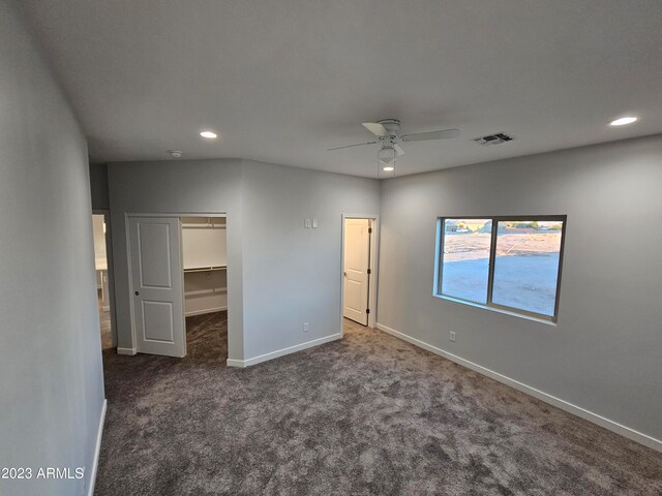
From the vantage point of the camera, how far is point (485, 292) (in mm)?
3771

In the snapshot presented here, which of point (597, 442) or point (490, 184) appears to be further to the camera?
point (490, 184)

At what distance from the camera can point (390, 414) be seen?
2.85 meters

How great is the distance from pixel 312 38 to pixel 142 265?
371 cm

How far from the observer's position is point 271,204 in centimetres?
379

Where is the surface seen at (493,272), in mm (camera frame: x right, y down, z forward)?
(2060, 307, 3688)

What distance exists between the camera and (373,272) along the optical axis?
5.12 m

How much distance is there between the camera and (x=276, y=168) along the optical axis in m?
3.79

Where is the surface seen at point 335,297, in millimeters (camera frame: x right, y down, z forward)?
(73, 774, 4598)

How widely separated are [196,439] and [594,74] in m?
3.70

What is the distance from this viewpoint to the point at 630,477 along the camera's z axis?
7.17 ft

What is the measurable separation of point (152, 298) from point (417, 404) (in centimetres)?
353

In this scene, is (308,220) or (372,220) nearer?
(308,220)

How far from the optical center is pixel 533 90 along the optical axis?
5.60 ft

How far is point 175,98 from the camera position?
6.15ft

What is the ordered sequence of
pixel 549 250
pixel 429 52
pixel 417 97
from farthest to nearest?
pixel 549 250
pixel 417 97
pixel 429 52

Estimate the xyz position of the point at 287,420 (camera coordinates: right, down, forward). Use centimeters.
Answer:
(-41, 162, 274)

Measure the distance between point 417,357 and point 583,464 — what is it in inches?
78.7

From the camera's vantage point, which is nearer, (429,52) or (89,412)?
(429,52)

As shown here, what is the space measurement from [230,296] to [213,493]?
2034mm

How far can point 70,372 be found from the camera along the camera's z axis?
5.39 ft

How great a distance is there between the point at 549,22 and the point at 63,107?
2.55m

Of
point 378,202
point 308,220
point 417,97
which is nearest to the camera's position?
point 417,97
